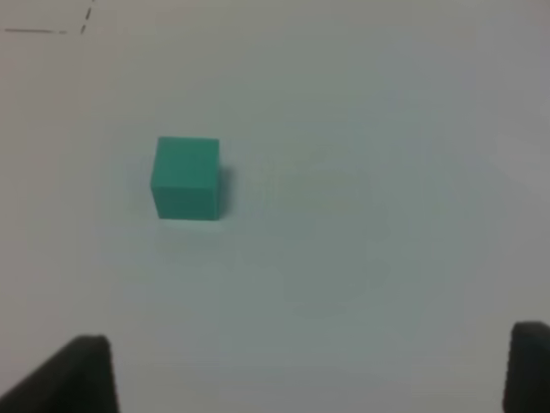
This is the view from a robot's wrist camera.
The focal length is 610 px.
<question>Estimate the camera's range to the point at (24, 15). Report lengths in mm.</question>
<answer>517</answer>
<question>Estimate the camera's range to the point at (457, 21). Report lengths in mm.</question>
<answer>535</answer>
<question>Estimate the camera's range to the point at (344, 25). Report lengths in mm.</question>
<answer>526</answer>
<question>Estimate the camera's range to the point at (471, 9). Report lengths in mm.</question>
<answer>545</answer>
<question>Estimate the camera's range to the point at (351, 127). Report lengths in mm.</question>
<answer>458</answer>
<question>Estimate the camera's range to the point at (515, 316). Report lengths in mm.</question>
<answer>373</answer>
<question>The point at (471, 9) to the point at (24, 15), how far? Report lengths in mm.</question>
<answer>385</answer>
